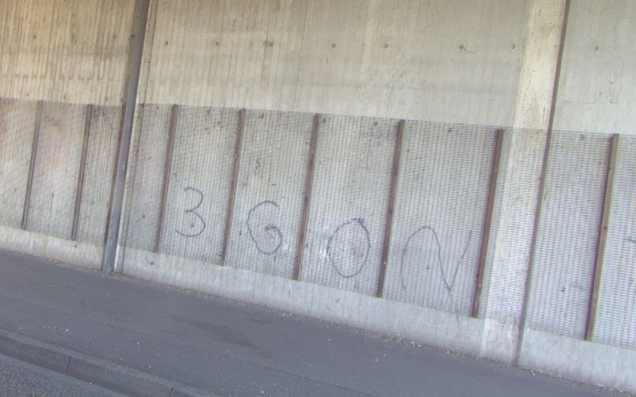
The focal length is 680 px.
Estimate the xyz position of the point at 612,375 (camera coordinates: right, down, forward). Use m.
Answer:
(2.84, 1.68, 7.26)

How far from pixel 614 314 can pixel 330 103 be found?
12.3ft

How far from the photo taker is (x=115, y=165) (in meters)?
9.62

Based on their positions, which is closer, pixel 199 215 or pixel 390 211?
pixel 390 211

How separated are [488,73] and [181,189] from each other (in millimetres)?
4099

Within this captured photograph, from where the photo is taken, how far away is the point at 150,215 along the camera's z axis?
9384 millimetres

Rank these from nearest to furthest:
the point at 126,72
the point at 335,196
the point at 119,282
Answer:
the point at 335,196 → the point at 119,282 → the point at 126,72

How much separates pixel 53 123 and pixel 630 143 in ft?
25.2

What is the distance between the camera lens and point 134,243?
30.9 feet

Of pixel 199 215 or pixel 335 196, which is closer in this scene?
pixel 335 196

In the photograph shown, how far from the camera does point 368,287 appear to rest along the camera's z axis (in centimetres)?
818

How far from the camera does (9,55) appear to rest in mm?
10550

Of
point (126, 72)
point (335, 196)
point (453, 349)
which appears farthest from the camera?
point (126, 72)

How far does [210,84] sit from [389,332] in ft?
12.8

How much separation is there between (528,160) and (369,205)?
5.73 feet

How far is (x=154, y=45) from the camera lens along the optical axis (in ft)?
31.3

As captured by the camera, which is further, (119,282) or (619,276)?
(119,282)

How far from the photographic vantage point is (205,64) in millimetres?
9168

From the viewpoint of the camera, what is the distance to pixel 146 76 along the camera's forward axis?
9.58m

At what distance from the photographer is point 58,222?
32.7 ft

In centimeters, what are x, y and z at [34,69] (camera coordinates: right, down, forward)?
(-456, -201, 1037)

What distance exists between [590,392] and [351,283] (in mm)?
2647

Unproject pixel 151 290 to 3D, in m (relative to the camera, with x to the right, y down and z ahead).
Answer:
(-2.20, 1.17, 8.78)
